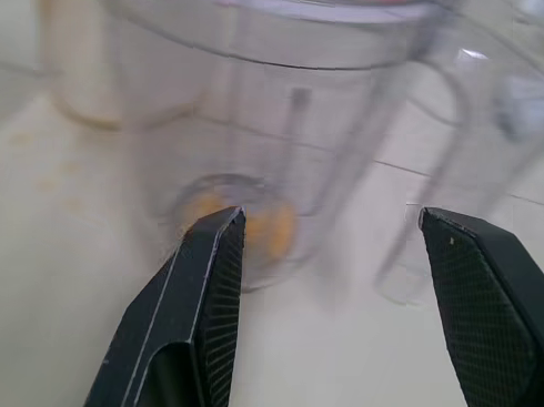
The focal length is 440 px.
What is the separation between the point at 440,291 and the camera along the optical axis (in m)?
0.094

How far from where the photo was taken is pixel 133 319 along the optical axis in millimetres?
62

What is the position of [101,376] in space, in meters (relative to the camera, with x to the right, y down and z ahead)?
(-0.022, 0.022, 0.055)

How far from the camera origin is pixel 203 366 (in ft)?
0.205

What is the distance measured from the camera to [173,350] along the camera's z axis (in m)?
0.059

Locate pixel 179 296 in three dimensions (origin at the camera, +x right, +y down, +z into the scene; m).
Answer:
(-0.014, 0.014, 0.065)

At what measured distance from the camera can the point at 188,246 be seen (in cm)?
7.4

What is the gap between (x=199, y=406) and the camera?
0.212 ft

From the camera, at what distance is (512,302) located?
0.211ft

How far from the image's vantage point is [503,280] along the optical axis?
6.7 centimetres

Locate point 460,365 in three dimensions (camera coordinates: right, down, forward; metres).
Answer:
(0.035, 0.030, 0.083)

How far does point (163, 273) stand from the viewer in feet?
0.225
